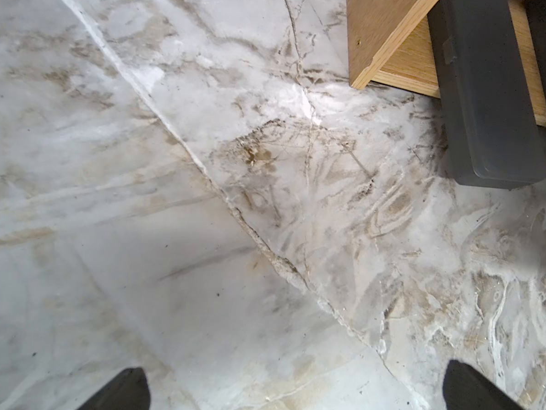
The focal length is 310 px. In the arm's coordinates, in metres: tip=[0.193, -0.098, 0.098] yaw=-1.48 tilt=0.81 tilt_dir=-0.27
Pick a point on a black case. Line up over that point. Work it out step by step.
Black case: pixel (495, 150)
Where the gripper would land: (240, 342)
Error right in the picture ≈ 0.171 m
Error up in the picture ≈ 0.119 m
Picture right, in the arm's axes = (cos(yaw), sin(yaw)) = (cos(-1.48), sin(-1.48)) = (0.091, -0.996)
Picture up, in the arm's axes = (-sin(yaw), cos(yaw)) = (0.996, 0.091)
Move = error right × picture right + error up × picture up = 0.171 × (0.091, -0.996) + 0.119 × (0.996, 0.091) = (0.134, -0.159) m
Target = tip + move = (0.193, -0.098) + (0.134, -0.159) = (0.327, -0.257) m
Length of the move = √(0.134² + (-0.159)²) = 0.208 m
Lined up to begin with (within 0.02 m)? 0.208 ≥ 0.02, so no
